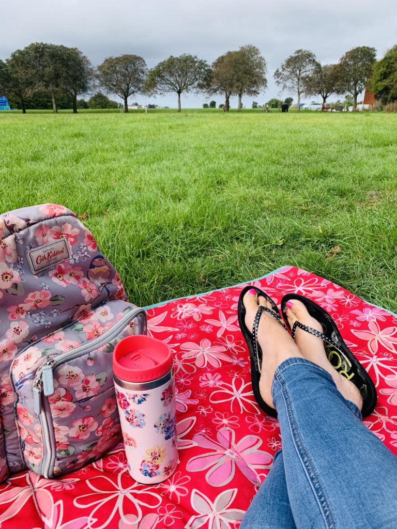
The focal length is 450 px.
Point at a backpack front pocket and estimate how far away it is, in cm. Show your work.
Pixel: (71, 390)
Endpoints: (40, 472), (112, 300)
Span in pixels = sqrt((112 - 40)^2 + (472 - 300)^2) = 186 px
True span: about 23.6 cm
Distance from the camera = focal length * true span / span in pixels = 450 * 23.6 / 186 = 57.1 cm
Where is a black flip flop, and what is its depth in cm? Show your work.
Pixel: (254, 342)
Endpoints: (250, 285), (266, 414)
Span in pixels = sqrt((266 - 250)^2 + (414 - 285)^2) = 130 px
True span: about 22.6 cm
Distance from the camera = focal length * true span / span in pixels = 450 * 22.6 / 130 = 78.2 cm
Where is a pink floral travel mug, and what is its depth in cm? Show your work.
Pixel: (146, 406)
Endpoints: (138, 334), (154, 482)
Span in pixels = sqrt((154 - 138)^2 + (482 - 334)^2) = 149 px
True span: about 17.8 cm
Distance from the camera = focal length * true span / span in pixels = 450 * 17.8 / 149 = 53.8 cm
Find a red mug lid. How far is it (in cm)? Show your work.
Pixel: (141, 358)
Endpoints: (113, 360), (171, 357)
Span in pixels = sqrt((171 - 113)^2 + (360 - 357)^2) = 58 px
True span: about 6.9 cm
Distance from the camera = focal length * true span / span in pixels = 450 * 6.9 / 58 = 53.5 cm
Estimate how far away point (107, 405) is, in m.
0.587
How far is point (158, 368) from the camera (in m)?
0.511
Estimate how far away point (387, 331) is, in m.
0.889
